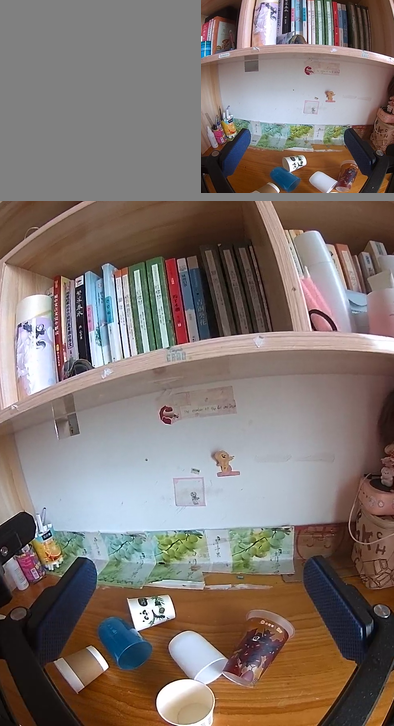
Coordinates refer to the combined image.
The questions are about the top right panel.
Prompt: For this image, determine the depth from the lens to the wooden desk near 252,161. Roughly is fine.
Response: around 42 cm

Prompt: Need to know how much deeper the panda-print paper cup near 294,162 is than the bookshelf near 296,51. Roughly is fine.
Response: around 17 cm

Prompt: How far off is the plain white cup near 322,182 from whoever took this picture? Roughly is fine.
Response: around 29 cm

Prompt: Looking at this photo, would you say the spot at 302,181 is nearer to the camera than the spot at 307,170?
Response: yes

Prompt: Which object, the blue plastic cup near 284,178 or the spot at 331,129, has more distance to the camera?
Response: the spot at 331,129

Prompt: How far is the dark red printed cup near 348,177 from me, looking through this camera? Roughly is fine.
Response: around 28 cm

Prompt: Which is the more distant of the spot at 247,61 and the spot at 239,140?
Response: the spot at 247,61

